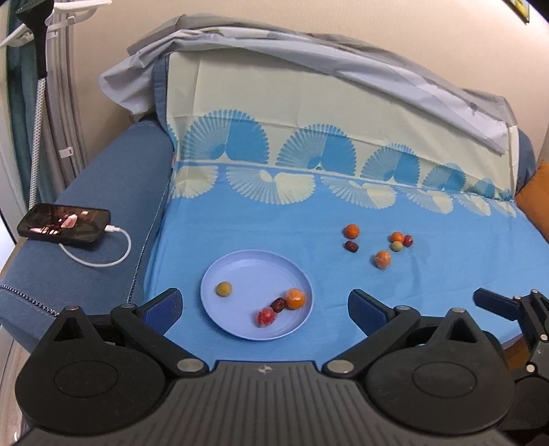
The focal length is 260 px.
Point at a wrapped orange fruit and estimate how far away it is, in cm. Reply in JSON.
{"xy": [382, 259], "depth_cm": 52.6}
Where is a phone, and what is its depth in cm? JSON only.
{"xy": [64, 225], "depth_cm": 28.6}
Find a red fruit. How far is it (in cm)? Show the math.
Location: (267, 316)
Opposite edges: (257, 325), (272, 309)
Size in the image = √((272 - 257)² + (325 - 309)²) = 22 px
Physical size ≈ 3.6 cm
Distance from the camera = focal length · physical size / size in the image = 260 · 3.6 / 22 = 42.5 cm
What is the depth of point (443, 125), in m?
0.756
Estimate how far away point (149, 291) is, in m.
0.412
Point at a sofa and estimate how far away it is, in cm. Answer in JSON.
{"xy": [113, 178], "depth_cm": 43.4}
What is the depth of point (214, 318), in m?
0.383
